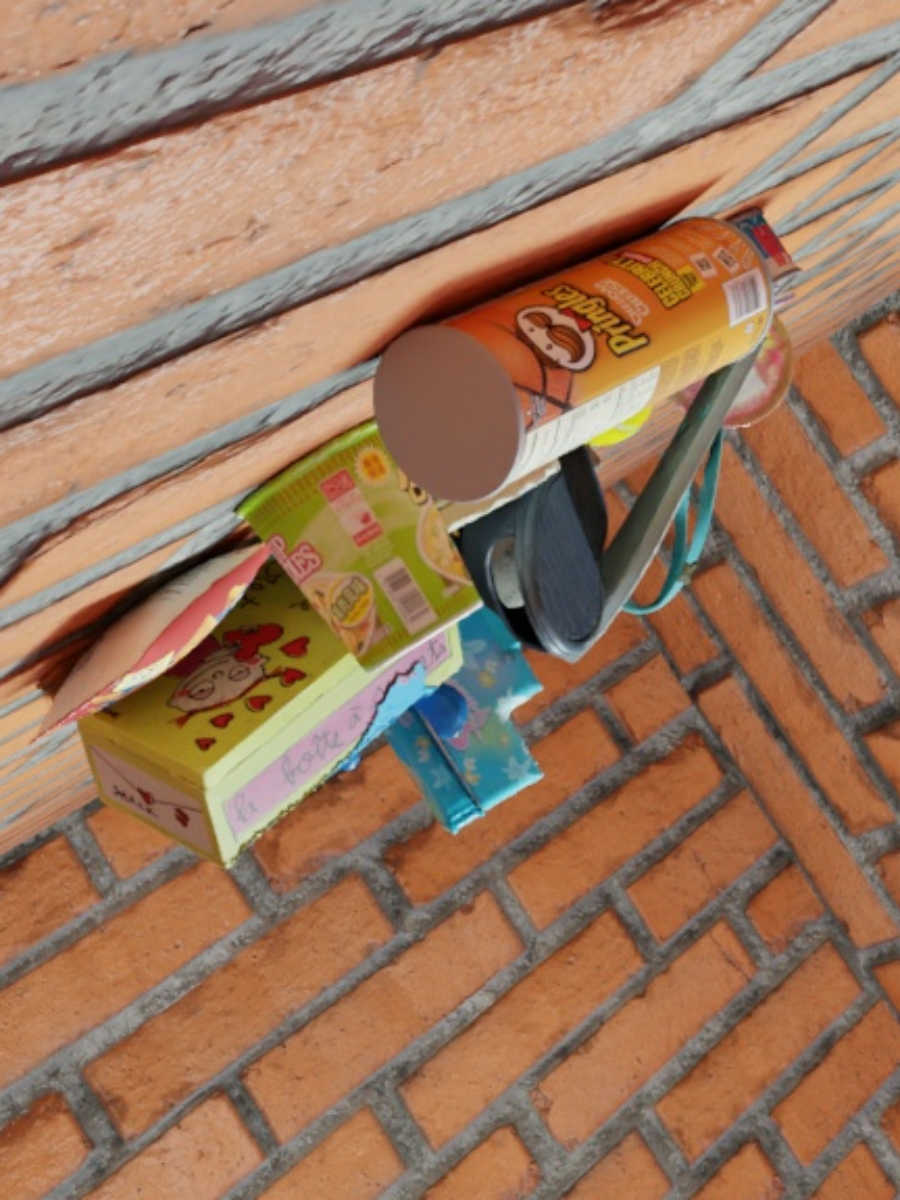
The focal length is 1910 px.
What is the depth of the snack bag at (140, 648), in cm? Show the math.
Opposite edges: (40, 726), (268, 549)
Physical span parallel to the image plane ≈ 16.2 cm
Apparent span = √((268 − 40)² + (726 − 549)²) = 289 px
Depth = focal length × physical span / apparent span = 1910 × 16.2 / 289 = 107.1 cm
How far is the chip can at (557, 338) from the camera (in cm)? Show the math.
Opposite edges: (382, 444), (789, 257)
Physical span parallel to the image plane ≈ 20.0 cm
Apparent span = √((789 − 382)² + (444 − 257)²) = 448 px
Depth = focal length × physical span / apparent span = 1910 × 20.0 / 448 = 85.3 cm
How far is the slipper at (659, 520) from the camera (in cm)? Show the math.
Opposite edges: (751, 355), (587, 641)
Physical span parallel to the image plane ≈ 22.6 cm
Apparent span = √((751 − 587)² + (641 − 355)²) = 330 px
Depth = focal length × physical span / apparent span = 1910 × 22.6 / 330 = 130.8 cm
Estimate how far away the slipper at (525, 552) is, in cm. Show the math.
Opposite edges: (576, 449), (574, 660)
Physical span parallel to the image plane ≈ 13.9 cm
Apparent span = √((576 − 574)² + (660 − 449)²) = 211 px
Depth = focal length × physical span / apparent span = 1910 × 13.9 / 211 = 125.8 cm
